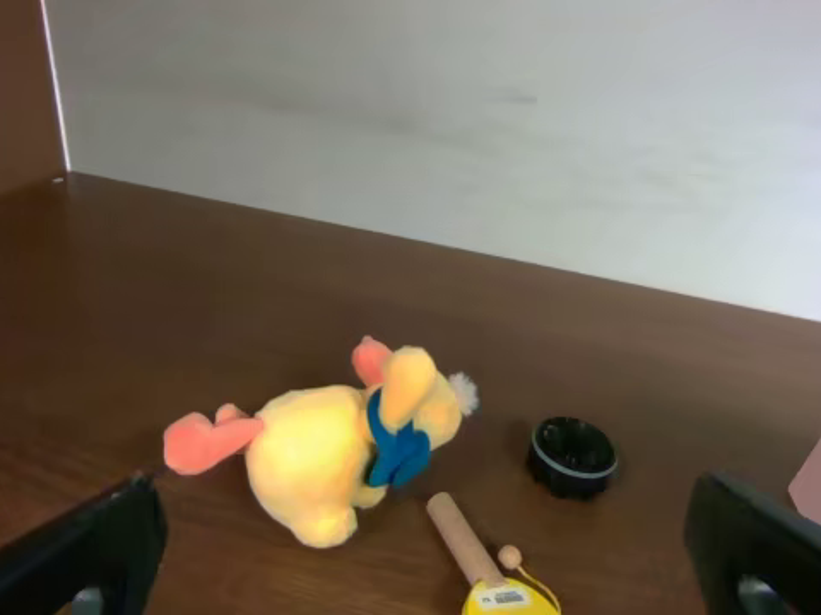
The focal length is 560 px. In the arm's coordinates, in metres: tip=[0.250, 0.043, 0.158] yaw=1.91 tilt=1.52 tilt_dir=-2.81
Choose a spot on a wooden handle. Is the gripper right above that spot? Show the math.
Wooden handle: pixel (467, 549)
Spot straight below the gripper: below the image
Error right in the image: about 0.043 m
Error up in the image: about 0.116 m
Image right, in the arm's axes = (cos(yaw), sin(yaw)) = (cos(1.91), sin(1.91)) = (-0.333, 0.943)
Image up, in the arm's axes = (-sin(yaw), cos(yaw)) = (-0.943, -0.333)
Move = error right * image right + error up * image up = 0.043 * (-0.333, 0.943) + 0.116 * (-0.943, -0.333) = (-0.124, 0.002) m
Goal = tip + move = (0.250, 0.043) + (-0.124, 0.002) = (0.126, 0.045) m
Distance to move = sqrt((-0.124)^2 + 0.002^2) = 0.124 m
Lined up (within 0.02 m)? 0.124 >= 0.02, so no
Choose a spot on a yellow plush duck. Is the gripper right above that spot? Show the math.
Yellow plush duck: pixel (337, 441)
Spot straight below the gripper: below the image
Error right in the image: about -0.028 m
Error up in the image: about 0.135 m
Image right, in the arm's axes = (cos(yaw), sin(yaw)) = (cos(1.91), sin(1.91)) = (-0.333, 0.943)
Image up, in the arm's axes = (-sin(yaw), cos(yaw)) = (-0.943, -0.333)
Move = error right * image right + error up * image up = -0.028 * (-0.333, 0.943) + 0.135 * (-0.943, -0.333) = (-0.118, -0.071) m
Goal = tip + move = (0.250, 0.043) + (-0.118, -0.071) = (0.132, -0.028) m
Distance to move = sqrt((-0.118)^2 + (-0.071)^2) = 0.138 m
Lined up (within 0.02 m)? 0.138 >= 0.02, so no
